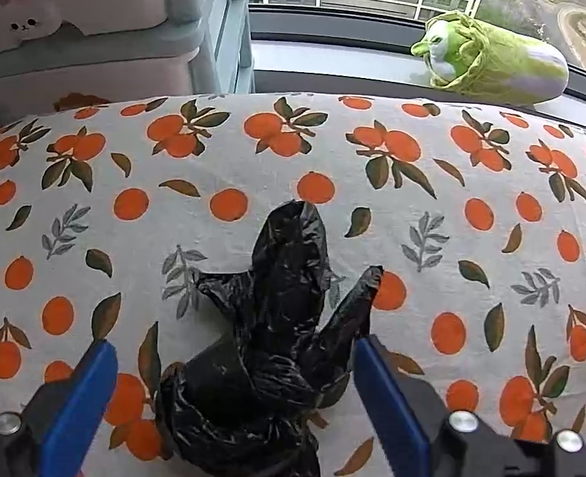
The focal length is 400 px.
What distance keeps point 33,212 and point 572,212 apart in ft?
1.165

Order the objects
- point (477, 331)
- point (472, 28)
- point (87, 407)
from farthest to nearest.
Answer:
1. point (472, 28)
2. point (477, 331)
3. point (87, 407)

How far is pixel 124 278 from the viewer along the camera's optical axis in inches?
7.64

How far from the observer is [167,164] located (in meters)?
0.228

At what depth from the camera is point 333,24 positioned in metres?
0.904

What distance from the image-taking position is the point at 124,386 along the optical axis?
0.171 meters

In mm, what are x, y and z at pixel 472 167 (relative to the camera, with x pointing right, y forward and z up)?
(118, 239, 45)

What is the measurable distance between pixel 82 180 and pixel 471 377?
0.251 metres

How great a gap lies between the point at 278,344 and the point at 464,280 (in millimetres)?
118

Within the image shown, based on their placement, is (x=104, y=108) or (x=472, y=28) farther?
(x=472, y=28)

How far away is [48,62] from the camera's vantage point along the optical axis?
0.339m

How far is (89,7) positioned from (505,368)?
43.0cm

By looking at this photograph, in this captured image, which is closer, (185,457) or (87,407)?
(87,407)

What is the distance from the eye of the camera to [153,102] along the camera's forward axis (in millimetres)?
270

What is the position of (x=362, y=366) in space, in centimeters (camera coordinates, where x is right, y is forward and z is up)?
(2.1, 11.4, -3.8)

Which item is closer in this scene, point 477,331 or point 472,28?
point 477,331

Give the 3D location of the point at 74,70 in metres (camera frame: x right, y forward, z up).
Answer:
(-0.228, 0.353, 0.183)

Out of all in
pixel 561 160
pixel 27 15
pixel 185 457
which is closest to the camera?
pixel 185 457

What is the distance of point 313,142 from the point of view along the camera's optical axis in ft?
0.782

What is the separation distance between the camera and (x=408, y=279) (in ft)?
0.664

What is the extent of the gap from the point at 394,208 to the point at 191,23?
0.274 m

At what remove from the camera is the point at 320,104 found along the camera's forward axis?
0.876 feet

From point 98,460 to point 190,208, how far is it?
143 mm
